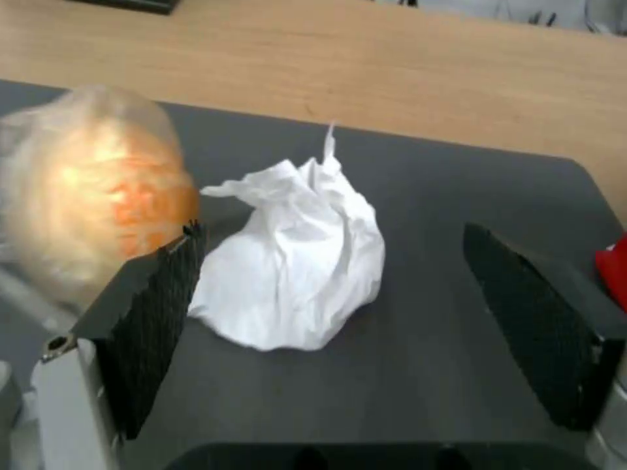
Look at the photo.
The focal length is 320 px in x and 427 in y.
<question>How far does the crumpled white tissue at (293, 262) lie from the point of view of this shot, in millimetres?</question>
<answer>175mm</answer>
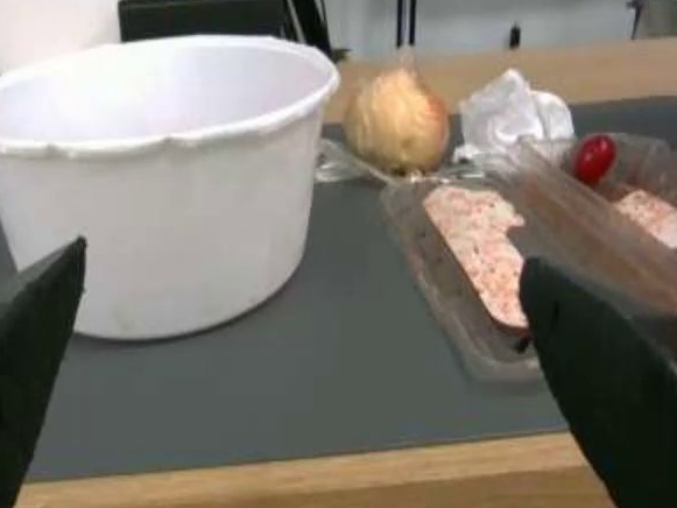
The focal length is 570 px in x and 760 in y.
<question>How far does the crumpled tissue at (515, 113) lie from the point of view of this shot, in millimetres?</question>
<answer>518mm</answer>
